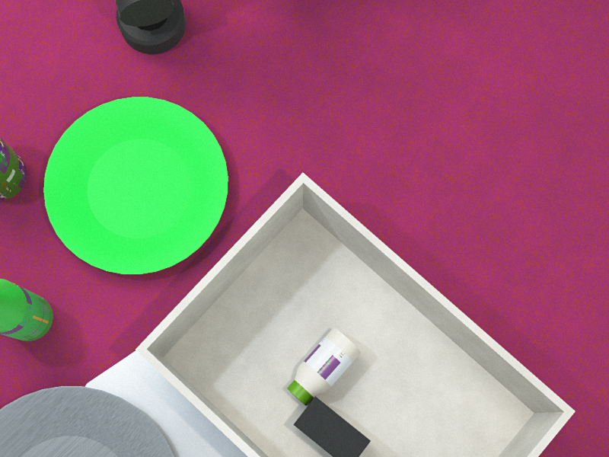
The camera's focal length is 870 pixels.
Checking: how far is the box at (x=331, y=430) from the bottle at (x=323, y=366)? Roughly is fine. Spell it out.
Seven centimetres
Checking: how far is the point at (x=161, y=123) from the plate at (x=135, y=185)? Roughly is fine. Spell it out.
Eight centimetres
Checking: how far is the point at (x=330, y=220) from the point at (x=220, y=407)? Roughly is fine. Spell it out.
Twenty-five centimetres
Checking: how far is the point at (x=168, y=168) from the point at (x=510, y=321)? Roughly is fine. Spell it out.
Forty-five centimetres
